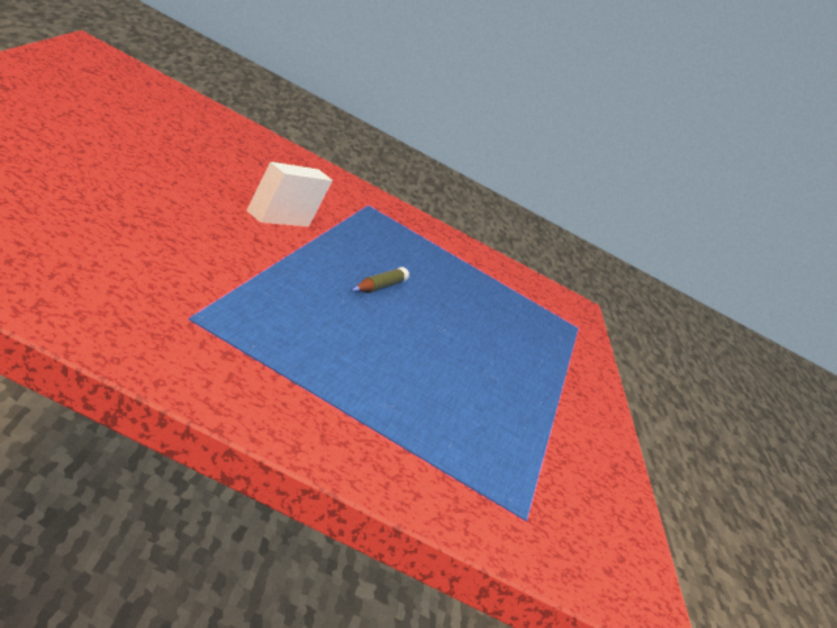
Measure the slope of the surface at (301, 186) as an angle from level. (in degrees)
90

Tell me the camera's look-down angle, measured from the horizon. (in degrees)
18

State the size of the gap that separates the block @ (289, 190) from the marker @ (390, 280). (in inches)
4

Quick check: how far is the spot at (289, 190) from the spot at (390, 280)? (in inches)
5

